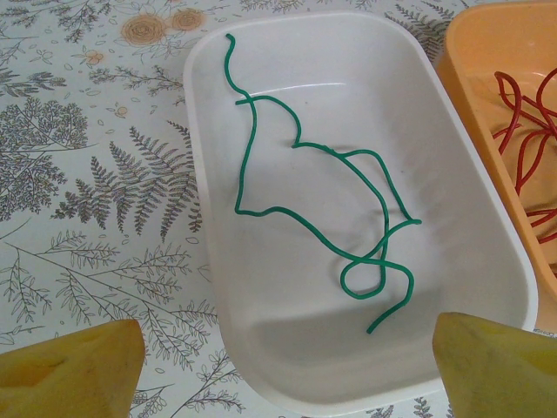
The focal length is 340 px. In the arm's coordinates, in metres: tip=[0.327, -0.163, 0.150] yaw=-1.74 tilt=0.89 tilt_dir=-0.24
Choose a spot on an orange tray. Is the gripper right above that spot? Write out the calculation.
Orange tray: at (474, 131)
Going straight down, the gripper lands at: (270, 352)
Gap right in the picture ≈ 0.126 m
Gap up in the picture ≈ 0.125 m
Picture right, in the arm's axes = (cos(yaw), sin(yaw)) = (cos(-1.74), sin(-1.74)) = (-0.168, -0.986)
Picture up, in the arm's axes = (-sin(yaw), cos(yaw)) = (0.986, -0.168)
Move = gap right × picture right + gap up × picture up = 0.126 × (-0.168, -0.986) + 0.125 × (0.986, -0.168) = (0.102, -0.145) m
Goal = tip + move = (0.327, -0.163) + (0.102, -0.145) = (0.429, -0.308) m
Length of the move = √(0.102² + (-0.145)²) = 0.177 m
Lined up (within 0.02 m)? 0.177 ≥ 0.02, so no
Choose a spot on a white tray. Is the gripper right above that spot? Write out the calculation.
White tray: at (435, 174)
Going straight down, the gripper lands at: (270, 352)
Gap right in the picture ≈ 0.110 m
Gap up in the picture ≈ 0.109 m
Picture right, in the arm's axes = (cos(yaw), sin(yaw)) = (cos(-1.74), sin(-1.74)) = (-0.168, -0.986)
Picture up, in the arm's axes = (-sin(yaw), cos(yaw)) = (0.986, -0.168)
Move = gap right × picture right + gap up × picture up = 0.110 × (-0.168, -0.986) + 0.109 × (0.986, -0.168) = (0.089, -0.127) m
Goal = tip + move = (0.327, -0.163) + (0.089, -0.127) = (0.416, -0.290) m
Length of the move = √(0.089² + (-0.127)²) = 0.155 m
Lined up (within 0.02 m)? 0.155 ≥ 0.02, so no
